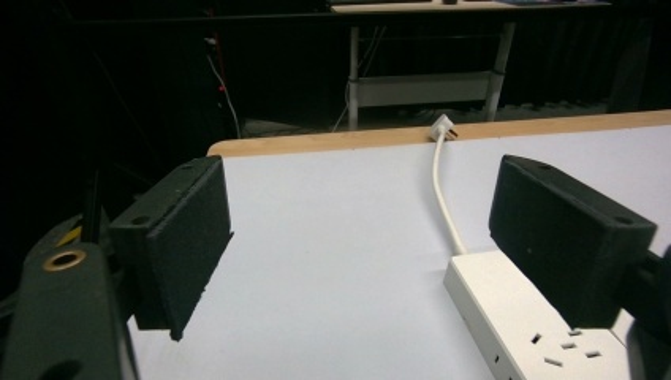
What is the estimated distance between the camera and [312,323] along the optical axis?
9.02 inches

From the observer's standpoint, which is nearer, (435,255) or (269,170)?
(435,255)

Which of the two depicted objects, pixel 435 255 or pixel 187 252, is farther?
pixel 435 255

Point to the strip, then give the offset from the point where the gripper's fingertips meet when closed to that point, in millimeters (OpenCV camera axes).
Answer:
(515, 315), offset (98, 73, 93)

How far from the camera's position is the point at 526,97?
2198 millimetres

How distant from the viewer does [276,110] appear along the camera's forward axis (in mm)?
2108

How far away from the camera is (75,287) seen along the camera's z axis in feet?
0.189

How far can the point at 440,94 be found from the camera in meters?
1.894

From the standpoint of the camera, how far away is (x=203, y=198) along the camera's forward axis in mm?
87

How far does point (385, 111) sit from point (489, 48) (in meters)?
0.700

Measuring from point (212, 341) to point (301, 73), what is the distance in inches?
75.77

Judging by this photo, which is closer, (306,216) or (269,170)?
(306,216)

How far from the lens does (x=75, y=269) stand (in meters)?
0.062

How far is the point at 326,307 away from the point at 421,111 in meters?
1.990

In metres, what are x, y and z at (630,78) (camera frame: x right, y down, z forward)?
(1.105, -0.419, 1.277)

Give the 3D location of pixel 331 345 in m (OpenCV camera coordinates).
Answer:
(-0.003, 0.098, 0.215)

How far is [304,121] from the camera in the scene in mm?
2123

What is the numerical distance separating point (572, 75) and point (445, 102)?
851mm
